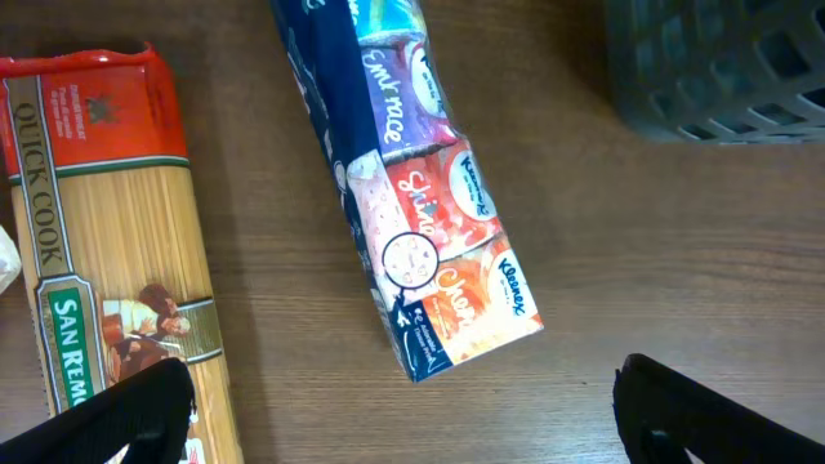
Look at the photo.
If you listed the objects in the order a Hebrew reader scans a line, which comes last, the long Kleenex tissue pack seen at (447, 282) or the orange spaghetti pack seen at (124, 311)?
the orange spaghetti pack
Sorting the orange spaghetti pack seen at (124, 311) and the long Kleenex tissue pack seen at (447, 282) by pixel x in ascending order, which comes first, the long Kleenex tissue pack seen at (447, 282) or the orange spaghetti pack seen at (124, 311)?
the orange spaghetti pack
